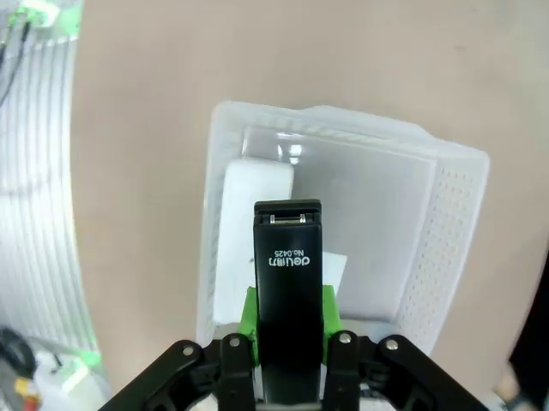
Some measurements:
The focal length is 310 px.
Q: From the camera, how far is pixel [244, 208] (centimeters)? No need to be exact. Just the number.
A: 22
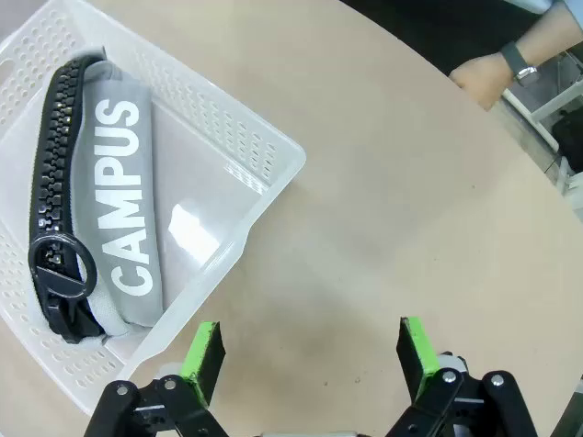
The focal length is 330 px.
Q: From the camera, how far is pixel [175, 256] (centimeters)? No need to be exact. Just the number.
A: 25
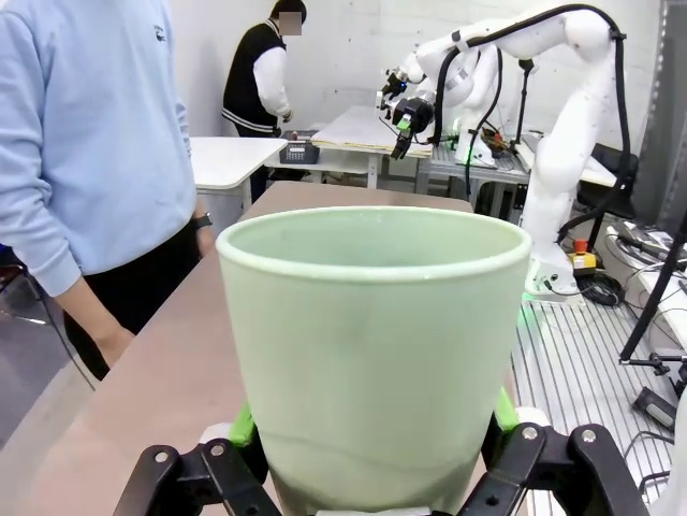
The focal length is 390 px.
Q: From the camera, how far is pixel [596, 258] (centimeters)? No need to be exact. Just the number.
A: 96
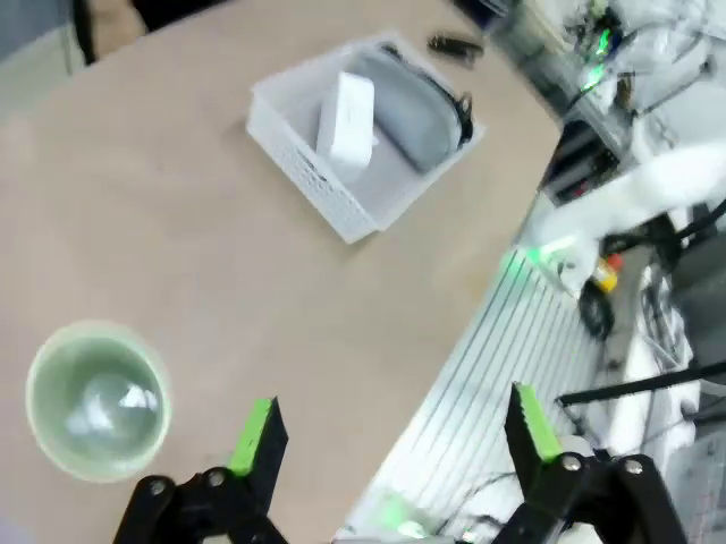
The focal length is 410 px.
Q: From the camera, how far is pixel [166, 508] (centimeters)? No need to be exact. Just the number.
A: 8
